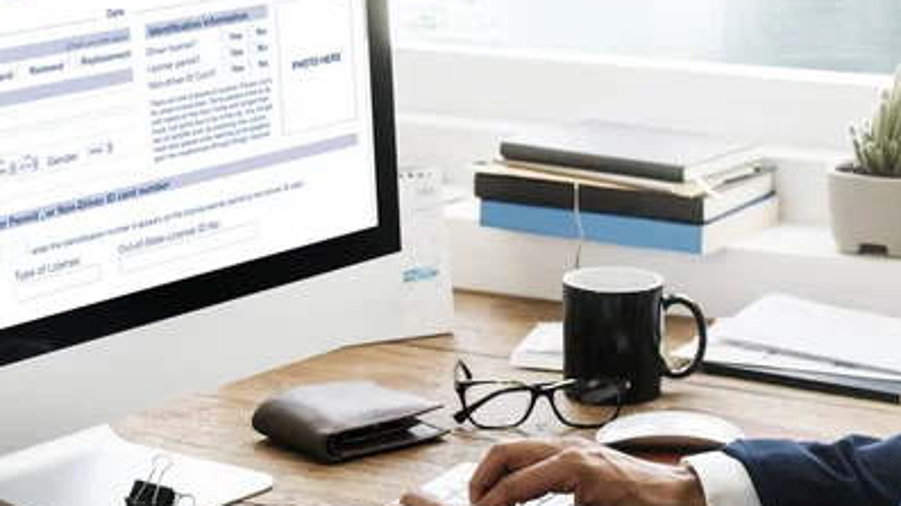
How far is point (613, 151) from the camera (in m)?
2.27
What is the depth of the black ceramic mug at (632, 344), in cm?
192.8
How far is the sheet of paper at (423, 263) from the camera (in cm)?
212.7
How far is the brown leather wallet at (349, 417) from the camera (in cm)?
180.6
